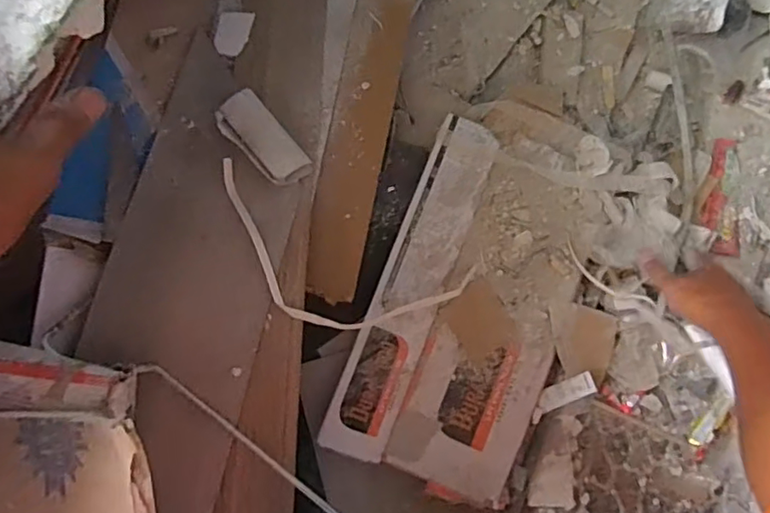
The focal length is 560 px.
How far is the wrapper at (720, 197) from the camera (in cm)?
73.7
